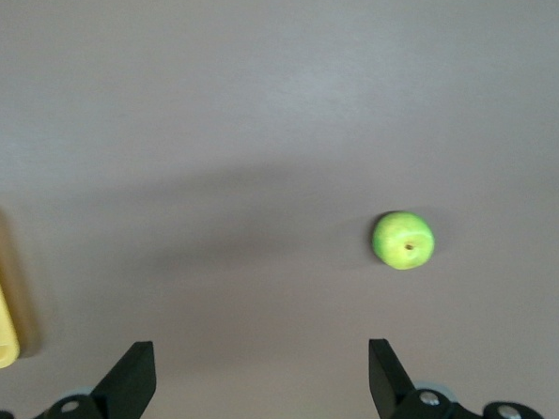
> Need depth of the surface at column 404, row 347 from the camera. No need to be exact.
The camera is 0.60 metres from the surface at column 404, row 347.
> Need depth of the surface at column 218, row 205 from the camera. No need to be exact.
The camera is 0.55 metres from the surface at column 218, row 205.
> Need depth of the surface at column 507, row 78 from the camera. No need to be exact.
The camera is 0.51 metres from the surface at column 507, row 78.
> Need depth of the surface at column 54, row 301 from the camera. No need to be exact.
The camera is 0.58 metres from the surface at column 54, row 301.
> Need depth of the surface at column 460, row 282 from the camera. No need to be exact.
The camera is 0.57 metres from the surface at column 460, row 282.
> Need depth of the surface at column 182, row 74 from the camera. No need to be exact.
The camera is 0.51 metres from the surface at column 182, row 74.
